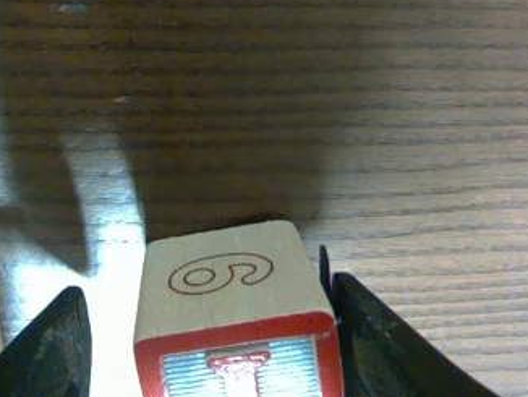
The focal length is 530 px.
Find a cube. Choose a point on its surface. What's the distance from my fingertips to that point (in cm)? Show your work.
Where the fingertips would meet: pixel (196, 330), depth ≈ 9.5 cm
Cube: pixel (237, 342), depth ≈ 7.9 cm
Forward = object depth - fingertip depth = 7.9 - 9.5 = -1.6 cm
Right of the fingertips ≈ 0.6 cm
Down from the fingertips ≈ -0.4 cm
Total distance = sqrt(forward^2 + right^2 + down^2) = sqrt((-1.6)^2 + 0.6^2 + (-0.4)^2) = 1.8 cm
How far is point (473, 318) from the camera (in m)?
0.12
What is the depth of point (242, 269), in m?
0.09
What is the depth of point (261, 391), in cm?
8.2
